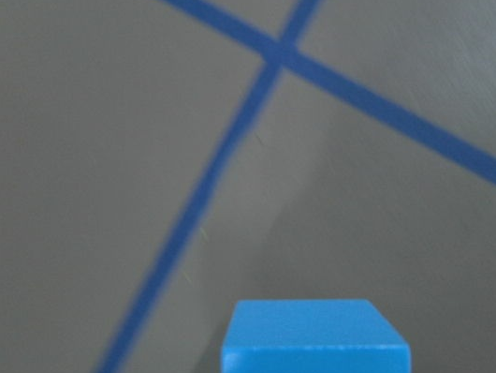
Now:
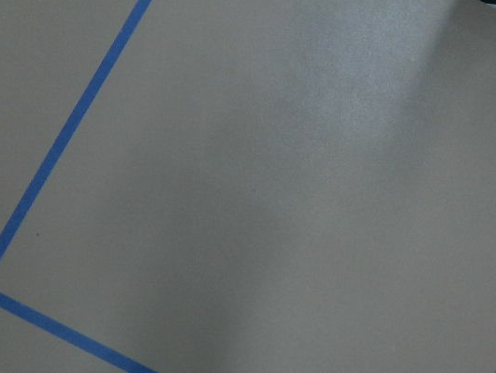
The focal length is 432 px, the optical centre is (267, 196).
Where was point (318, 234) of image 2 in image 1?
out of view
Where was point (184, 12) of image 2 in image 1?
out of view
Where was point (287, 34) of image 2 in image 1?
out of view
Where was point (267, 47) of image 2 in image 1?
out of view
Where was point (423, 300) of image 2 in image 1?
out of view
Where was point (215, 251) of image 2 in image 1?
out of view
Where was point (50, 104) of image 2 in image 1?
out of view
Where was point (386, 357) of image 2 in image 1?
out of view
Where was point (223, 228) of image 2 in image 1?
out of view
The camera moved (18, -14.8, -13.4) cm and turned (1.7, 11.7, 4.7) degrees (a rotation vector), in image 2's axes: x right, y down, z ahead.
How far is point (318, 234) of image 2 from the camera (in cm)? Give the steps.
Match in image 1: out of view, so can't triangulate
Estimated depth ≈ 35.0 cm
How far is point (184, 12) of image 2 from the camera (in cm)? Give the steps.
Match in image 1: out of view, so can't triangulate
Estimated depth ≈ 36.1 cm
